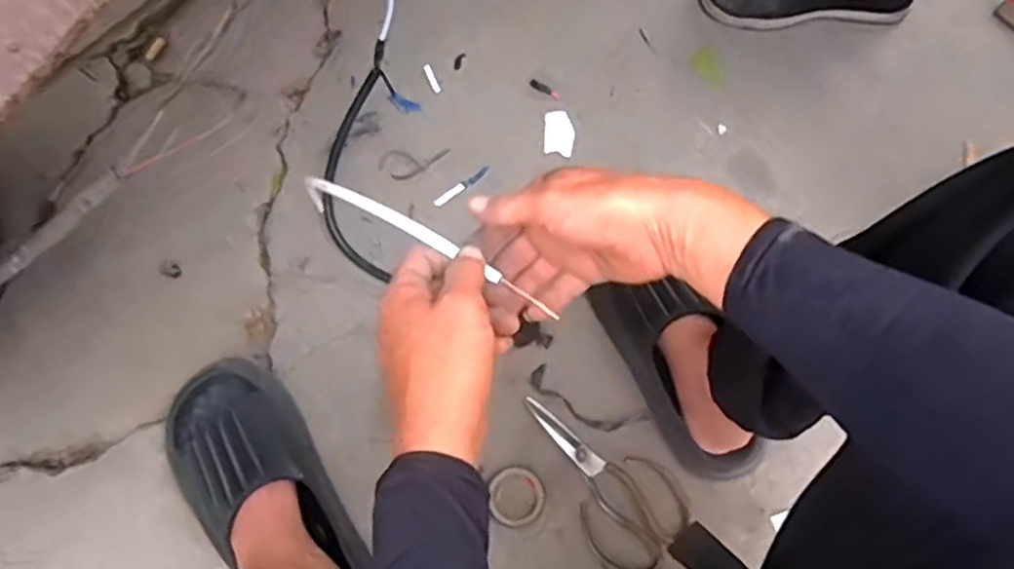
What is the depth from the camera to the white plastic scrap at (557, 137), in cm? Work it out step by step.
Edge pixels: (562, 110), (562, 157)
Physical span across the line of sight ≈ 5.6 cm
Span in the image = 157 - 110 = 47 px
Focal length ≈ 710 px
Distance from the camera = focal length * physical span / span in the image = 710 * 5.6 / 47 = 84.6 cm
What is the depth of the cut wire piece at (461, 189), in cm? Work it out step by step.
Edge pixels: (433, 205), (489, 168)
Physical span across the line of sight ≈ 7.7 cm
Span in the image = sqrt((489 - 433)^2 + (205 - 168)^2) = 67 px
Distance from the camera = focal length * physical span / span in the image = 710 * 7.7 / 67 = 81.6 cm
